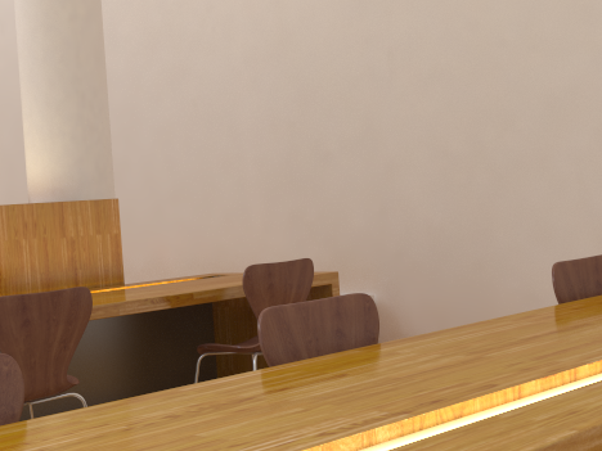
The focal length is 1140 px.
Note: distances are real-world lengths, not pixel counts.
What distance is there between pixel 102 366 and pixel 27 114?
138cm

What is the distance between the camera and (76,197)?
211 inches

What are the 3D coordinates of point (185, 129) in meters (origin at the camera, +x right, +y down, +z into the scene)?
(-0.73, -0.61, 7.21)

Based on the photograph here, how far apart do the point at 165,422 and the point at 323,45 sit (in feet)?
16.4

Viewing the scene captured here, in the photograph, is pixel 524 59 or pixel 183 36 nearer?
pixel 524 59

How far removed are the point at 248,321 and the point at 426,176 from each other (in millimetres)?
1439

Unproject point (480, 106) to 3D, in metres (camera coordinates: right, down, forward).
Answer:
(0.89, -0.60, 5.83)

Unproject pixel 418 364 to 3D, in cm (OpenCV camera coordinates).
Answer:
(21, 25, 205)

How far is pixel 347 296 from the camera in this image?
8.33 feet

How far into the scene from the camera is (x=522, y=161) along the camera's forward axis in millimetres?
5692

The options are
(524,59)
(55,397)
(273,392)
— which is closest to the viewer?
(273,392)

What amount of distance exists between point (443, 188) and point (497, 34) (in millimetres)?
830

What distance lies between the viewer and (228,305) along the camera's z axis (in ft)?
17.2

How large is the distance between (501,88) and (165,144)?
2.46 metres

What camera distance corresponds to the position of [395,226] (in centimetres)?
621

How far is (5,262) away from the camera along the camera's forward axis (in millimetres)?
4516

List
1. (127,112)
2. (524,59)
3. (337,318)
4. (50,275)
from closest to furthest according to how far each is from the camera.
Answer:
(337,318) < (50,275) < (524,59) < (127,112)

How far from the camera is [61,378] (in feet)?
11.3

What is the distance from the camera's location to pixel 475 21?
19.1 ft

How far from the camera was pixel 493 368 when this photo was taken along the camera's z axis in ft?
6.43

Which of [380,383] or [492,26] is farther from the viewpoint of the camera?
[492,26]

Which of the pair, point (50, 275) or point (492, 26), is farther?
point (492, 26)

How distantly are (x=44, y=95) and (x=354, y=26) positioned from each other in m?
1.84
